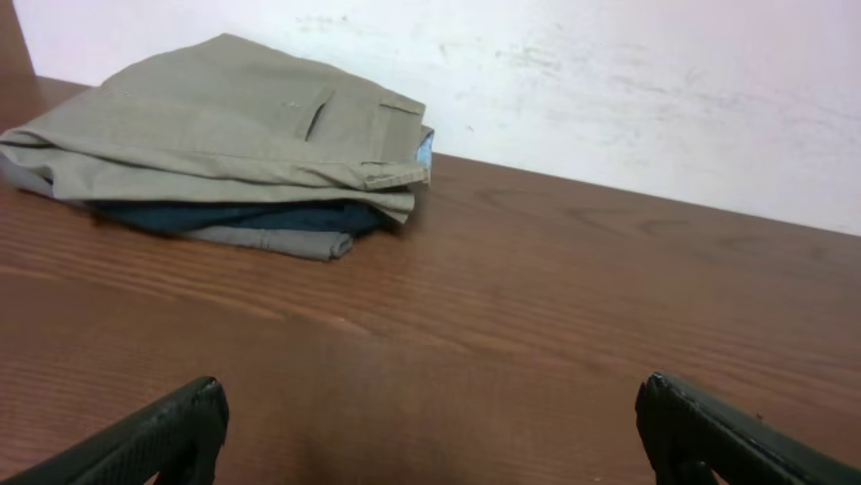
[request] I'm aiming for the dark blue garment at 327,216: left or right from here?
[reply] left
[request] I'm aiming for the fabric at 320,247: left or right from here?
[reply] left
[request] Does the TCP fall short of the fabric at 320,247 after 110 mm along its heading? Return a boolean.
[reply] true
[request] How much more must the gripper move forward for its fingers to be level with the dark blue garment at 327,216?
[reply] 0.267 m
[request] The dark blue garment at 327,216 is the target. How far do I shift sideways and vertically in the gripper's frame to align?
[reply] left 0.089 m and down 0.068 m
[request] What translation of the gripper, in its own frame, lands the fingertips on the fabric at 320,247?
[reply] left 0.094 m, down 0.091 m and forward 0.255 m
